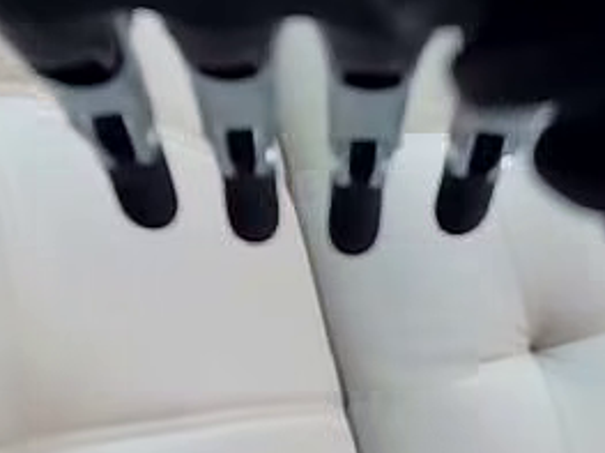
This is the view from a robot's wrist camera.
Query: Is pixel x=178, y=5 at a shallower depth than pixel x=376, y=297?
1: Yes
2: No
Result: 1
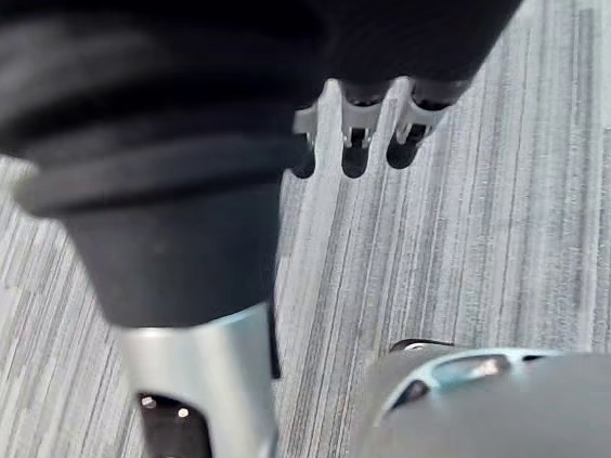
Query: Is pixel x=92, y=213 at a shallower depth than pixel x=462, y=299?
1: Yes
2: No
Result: 1
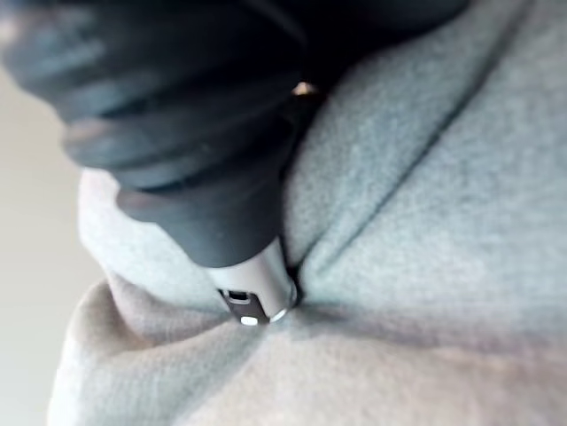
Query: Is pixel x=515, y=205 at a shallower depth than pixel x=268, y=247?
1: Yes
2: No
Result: 1
